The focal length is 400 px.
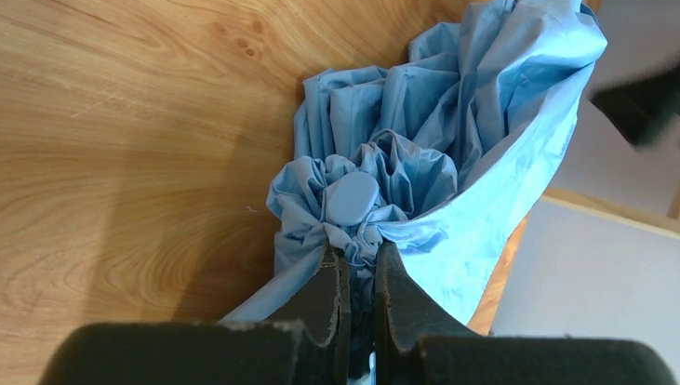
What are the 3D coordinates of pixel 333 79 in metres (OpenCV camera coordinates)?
(-0.003, -0.058, 0.207)

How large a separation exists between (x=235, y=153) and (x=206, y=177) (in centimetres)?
1.7

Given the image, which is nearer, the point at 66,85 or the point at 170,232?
the point at 66,85

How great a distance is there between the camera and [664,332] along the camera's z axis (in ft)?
2.072

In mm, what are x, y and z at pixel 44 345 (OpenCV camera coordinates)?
(-104, 54, 147)

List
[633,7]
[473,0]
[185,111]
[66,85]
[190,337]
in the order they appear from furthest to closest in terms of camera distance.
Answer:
[633,7] > [473,0] > [185,111] > [66,85] > [190,337]

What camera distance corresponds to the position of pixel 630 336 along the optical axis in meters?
0.660

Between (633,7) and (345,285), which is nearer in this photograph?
(345,285)

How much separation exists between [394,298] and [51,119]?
119 mm

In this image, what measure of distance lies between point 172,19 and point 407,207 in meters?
0.110

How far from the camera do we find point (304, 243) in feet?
0.489

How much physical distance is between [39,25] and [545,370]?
0.152 m

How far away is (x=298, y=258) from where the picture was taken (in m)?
0.155

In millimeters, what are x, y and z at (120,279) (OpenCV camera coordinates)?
(-86, 34, 162)

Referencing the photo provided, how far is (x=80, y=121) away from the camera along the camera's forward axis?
0.137m

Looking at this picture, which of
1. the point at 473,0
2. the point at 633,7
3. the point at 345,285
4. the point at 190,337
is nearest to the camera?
the point at 190,337

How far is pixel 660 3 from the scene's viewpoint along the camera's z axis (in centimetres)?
66.1

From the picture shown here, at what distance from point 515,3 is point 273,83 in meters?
0.136

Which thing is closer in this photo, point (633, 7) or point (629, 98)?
point (629, 98)

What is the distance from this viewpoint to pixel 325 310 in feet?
0.269

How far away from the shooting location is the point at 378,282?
3.91 inches

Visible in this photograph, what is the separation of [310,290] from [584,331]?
2.618ft

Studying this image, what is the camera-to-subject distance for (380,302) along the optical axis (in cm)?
8.6
